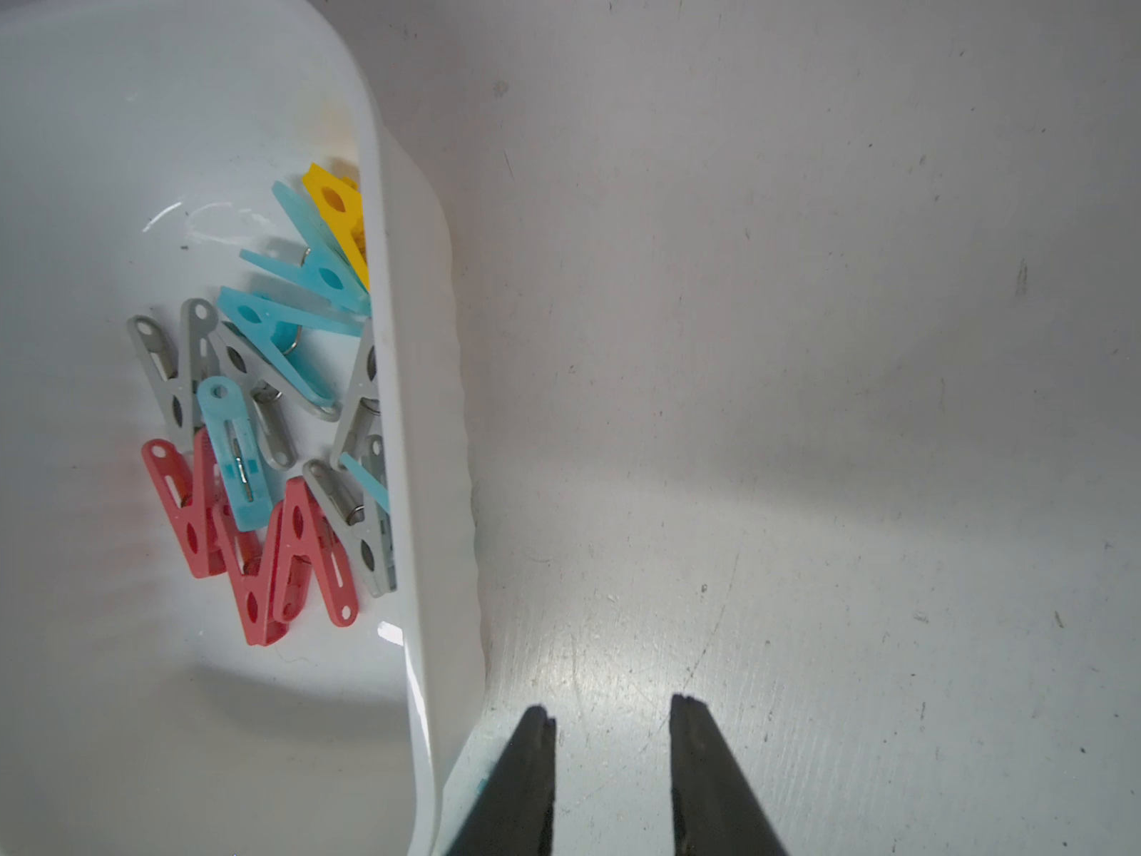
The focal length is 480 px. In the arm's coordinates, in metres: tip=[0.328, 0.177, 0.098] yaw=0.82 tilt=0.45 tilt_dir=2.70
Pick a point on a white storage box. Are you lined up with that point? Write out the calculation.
White storage box: at (89, 138)
Going straight down, the gripper lands at: (605, 577)
Gap right in the picture ~ -0.173 m
Gap up in the picture ~ 0.140 m
Picture right, in the arm's axes = (cos(yaw), sin(yaw)) = (cos(0.82), sin(0.82)) = (0.682, 0.731)
Picture up, in the arm's axes = (-sin(yaw), cos(yaw)) = (-0.731, 0.682)
Move = gap right * picture right + gap up * picture up = -0.173 * (0.682, 0.731) + 0.140 * (-0.731, 0.682) = (-0.220, -0.031) m
Target = tip + move = (0.328, 0.177) + (-0.220, -0.031) = (0.108, 0.146) m
Distance to move = sqrt((-0.220)**2 + (-0.031)**2) = 0.222 m
Lined up (within 0.02 m)? 0.222 >= 0.02, so no
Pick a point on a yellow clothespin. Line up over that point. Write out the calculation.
Yellow clothespin: at (336, 194)
Going straight down, the gripper lands at: (605, 577)
Gap right in the picture ~ -0.095 m
Gap up in the picture ~ 0.127 m
Picture right, in the arm's axes = (cos(yaw), sin(yaw)) = (cos(0.82), sin(0.82)) = (0.682, 0.731)
Picture up, in the arm's axes = (-sin(yaw), cos(yaw)) = (-0.731, 0.682)
Move = gap right * picture right + gap up * picture up = -0.095 * (0.682, 0.731) + 0.127 * (-0.731, 0.682) = (-0.158, 0.017) m
Target = tip + move = (0.328, 0.177) + (-0.158, 0.017) = (0.170, 0.194) m
Distance to move = sqrt((-0.158)**2 + 0.017**2) = 0.159 m
Lined up already (within 0.02 m)? 0.159 >= 0.02, so no
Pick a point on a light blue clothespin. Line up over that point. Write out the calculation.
Light blue clothespin: at (217, 394)
Going straight down, the gripper lands at: (605, 577)
Gap right in the picture ~ -0.143 m
Gap up in the picture ~ 0.061 m
Picture right, in the arm's axes = (cos(yaw), sin(yaw)) = (cos(0.82), sin(0.82)) = (0.682, 0.731)
Picture up, in the arm's axes = (-sin(yaw), cos(yaw)) = (-0.731, 0.682)
Move = gap right * picture right + gap up * picture up = -0.143 * (0.682, 0.731) + 0.061 * (-0.731, 0.682) = (-0.142, -0.063) m
Target = tip + move = (0.328, 0.177) + (-0.142, -0.063) = (0.186, 0.114) m
Distance to move = sqrt((-0.142)**2 + (-0.063)**2) = 0.155 m
Lined up already (within 0.02 m)? 0.155 >= 0.02, so no
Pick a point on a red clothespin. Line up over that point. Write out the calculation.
Red clothespin: at (189, 488)
Going straight down, the gripper lands at: (605, 577)
Gap right in the picture ~ -0.163 m
Gap up in the picture ~ 0.026 m
Picture right, in the arm's axes = (cos(yaw), sin(yaw)) = (cos(0.82), sin(0.82)) = (0.682, 0.731)
Picture up, in the arm's axes = (-sin(yaw), cos(yaw)) = (-0.731, 0.682)
Move = gap right * picture right + gap up * picture up = -0.163 * (0.682, 0.731) + 0.026 * (-0.731, 0.682) = (-0.130, -0.101) m
Target = tip + move = (0.328, 0.177) + (-0.130, -0.101) = (0.198, 0.076) m
Distance to move = sqrt((-0.130)**2 + (-0.101)**2) = 0.165 m
Lined up already (within 0.02 m)? 0.165 >= 0.02, so no
